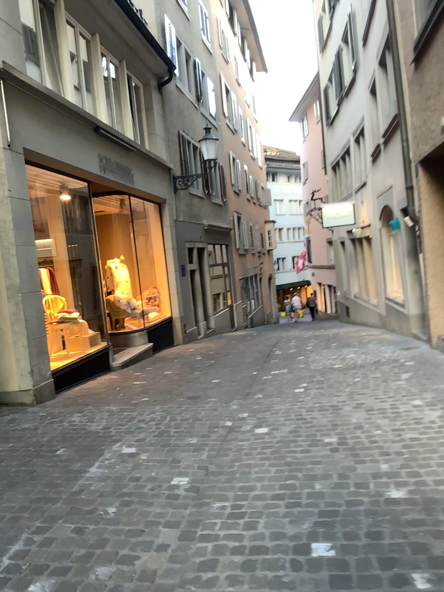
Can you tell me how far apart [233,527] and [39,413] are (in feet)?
9.90

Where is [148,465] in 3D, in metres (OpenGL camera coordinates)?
(-0.51, -1.22, -3.42)

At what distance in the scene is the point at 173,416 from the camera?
15.1 feet

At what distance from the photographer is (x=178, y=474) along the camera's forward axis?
324cm

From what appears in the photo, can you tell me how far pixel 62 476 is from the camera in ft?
10.8

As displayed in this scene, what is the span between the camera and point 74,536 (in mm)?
2531

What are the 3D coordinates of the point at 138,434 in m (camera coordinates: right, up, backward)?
(-0.69, -1.21, -4.10)

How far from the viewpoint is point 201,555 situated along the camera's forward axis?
7.50 ft

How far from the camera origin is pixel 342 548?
7.21ft

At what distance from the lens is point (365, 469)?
2998 millimetres

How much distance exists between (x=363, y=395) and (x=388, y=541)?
2483 mm

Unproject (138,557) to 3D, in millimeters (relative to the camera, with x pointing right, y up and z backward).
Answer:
(-387, -1260, -2312)

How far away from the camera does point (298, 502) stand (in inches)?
106

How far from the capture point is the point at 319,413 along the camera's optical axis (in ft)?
13.9
